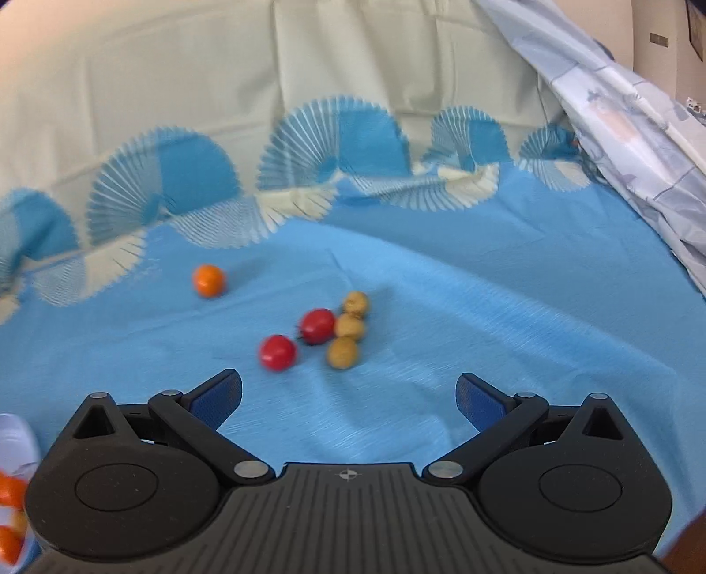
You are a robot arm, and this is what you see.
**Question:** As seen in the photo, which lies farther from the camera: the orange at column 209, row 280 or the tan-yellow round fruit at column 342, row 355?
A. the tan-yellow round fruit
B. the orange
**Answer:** B

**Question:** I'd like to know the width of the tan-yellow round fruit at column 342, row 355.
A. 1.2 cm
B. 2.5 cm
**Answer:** B

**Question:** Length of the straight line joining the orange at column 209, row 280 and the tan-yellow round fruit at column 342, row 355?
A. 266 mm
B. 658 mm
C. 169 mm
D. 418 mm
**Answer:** C

